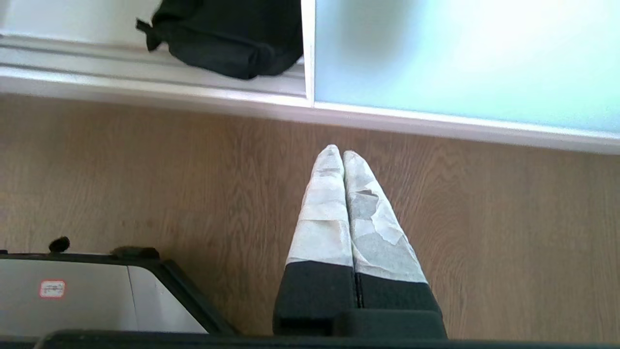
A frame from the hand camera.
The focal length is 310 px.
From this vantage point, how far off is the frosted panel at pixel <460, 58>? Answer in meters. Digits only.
0.399

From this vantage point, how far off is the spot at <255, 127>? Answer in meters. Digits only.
0.667

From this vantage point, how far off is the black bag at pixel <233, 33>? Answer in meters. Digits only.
0.503

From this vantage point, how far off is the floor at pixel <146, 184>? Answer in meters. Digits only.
0.651

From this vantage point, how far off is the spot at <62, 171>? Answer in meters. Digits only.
0.655

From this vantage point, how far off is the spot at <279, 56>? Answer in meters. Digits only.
0.517

